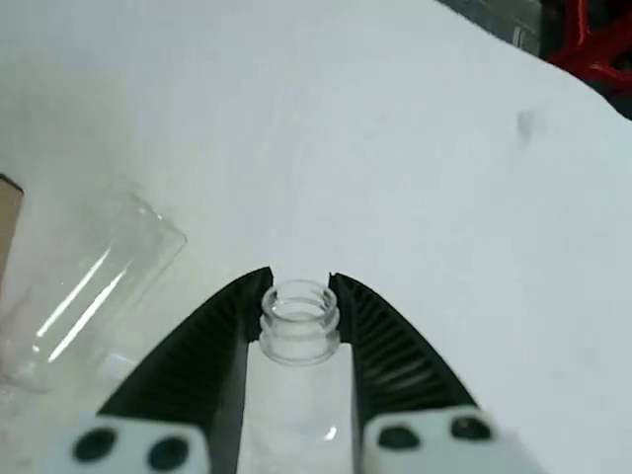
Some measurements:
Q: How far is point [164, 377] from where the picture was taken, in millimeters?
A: around 91mm
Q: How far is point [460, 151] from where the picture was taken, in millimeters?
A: around 325mm
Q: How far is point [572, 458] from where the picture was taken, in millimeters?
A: around 326mm
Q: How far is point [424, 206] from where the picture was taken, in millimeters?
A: around 311mm
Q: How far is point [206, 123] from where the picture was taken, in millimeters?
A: around 268mm
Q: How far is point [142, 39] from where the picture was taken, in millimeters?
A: around 261mm
